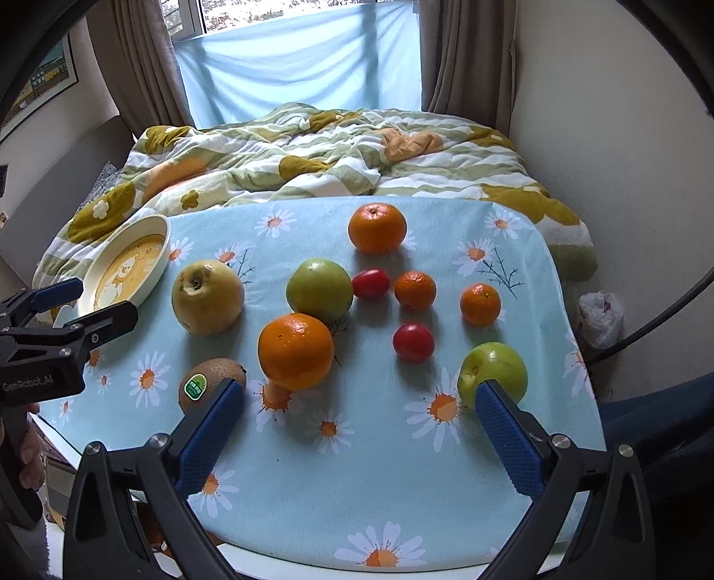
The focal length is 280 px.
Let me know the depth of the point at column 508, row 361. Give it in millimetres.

162

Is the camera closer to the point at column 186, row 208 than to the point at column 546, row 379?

no

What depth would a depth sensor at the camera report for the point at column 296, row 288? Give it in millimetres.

215

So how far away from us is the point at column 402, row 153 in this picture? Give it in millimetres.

733

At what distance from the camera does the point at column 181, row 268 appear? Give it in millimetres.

299

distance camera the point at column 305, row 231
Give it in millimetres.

313

